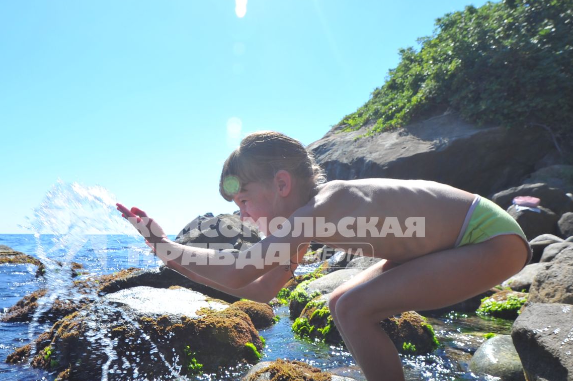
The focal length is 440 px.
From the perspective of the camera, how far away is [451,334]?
6.63 m

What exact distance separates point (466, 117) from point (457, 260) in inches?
659

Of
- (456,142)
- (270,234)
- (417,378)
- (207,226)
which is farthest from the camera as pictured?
(456,142)

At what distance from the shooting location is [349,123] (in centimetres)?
2552

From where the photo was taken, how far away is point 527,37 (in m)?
17.8

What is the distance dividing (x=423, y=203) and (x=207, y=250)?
151 cm

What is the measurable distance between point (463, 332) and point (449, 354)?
49.4 inches

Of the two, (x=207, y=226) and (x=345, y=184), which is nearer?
(x=345, y=184)

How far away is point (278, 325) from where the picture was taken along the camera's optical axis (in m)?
7.35

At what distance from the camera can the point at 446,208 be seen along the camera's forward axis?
3.16m

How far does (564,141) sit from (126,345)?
18.2m

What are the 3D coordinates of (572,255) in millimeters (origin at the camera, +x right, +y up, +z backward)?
(3530, -857, -5901)

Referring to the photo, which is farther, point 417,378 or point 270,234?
point 417,378

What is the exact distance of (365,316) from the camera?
2.82m

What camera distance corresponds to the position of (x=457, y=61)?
19.0 m

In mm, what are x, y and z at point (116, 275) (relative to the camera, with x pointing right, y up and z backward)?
(-3750, -1877, -9018)

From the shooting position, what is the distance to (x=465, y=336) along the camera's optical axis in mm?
6487

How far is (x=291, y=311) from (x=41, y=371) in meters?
4.43

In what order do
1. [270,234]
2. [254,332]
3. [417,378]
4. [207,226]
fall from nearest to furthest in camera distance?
[270,234]
[417,378]
[254,332]
[207,226]

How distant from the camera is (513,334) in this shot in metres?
3.88

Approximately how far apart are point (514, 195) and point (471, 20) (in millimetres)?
9195

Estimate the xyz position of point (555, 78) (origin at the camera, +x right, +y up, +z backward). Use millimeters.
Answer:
(9155, 3743, -17041)

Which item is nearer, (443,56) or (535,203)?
(535,203)
